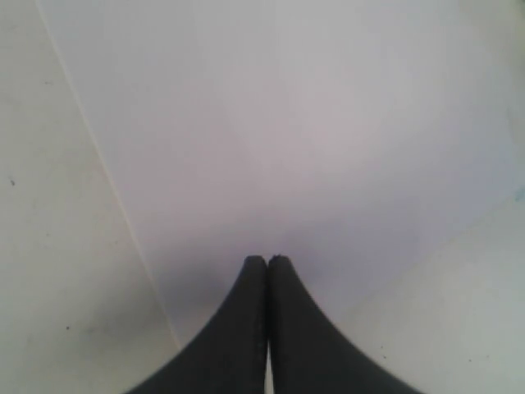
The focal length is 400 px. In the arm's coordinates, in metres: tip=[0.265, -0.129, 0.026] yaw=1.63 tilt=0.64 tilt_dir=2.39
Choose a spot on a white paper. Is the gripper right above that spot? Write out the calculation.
White paper: at (311, 122)
Spot straight below the gripper: (246, 279)
Offset right in the image ~ 0.026 m
Offset up in the image ~ 0.054 m
Image right, in the arm's axes = (cos(yaw), sin(yaw)) = (cos(1.63), sin(1.63)) = (-0.059, 0.998)
Image up, in the arm's axes = (-sin(yaw), cos(yaw)) = (-0.998, -0.059)
Move = offset right * image right + offset up * image up = 0.026 * (-0.059, 0.998) + 0.054 * (-0.998, -0.059) = (-0.055, 0.023) m
Target = tip + move = (0.265, -0.129) + (-0.055, 0.023) = (0.210, -0.106) m
Distance to move = sqrt((-0.055)**2 + 0.023**2) = 0.060 m
Lined up (within 0.02 m)? 0.060 >= 0.02, so no
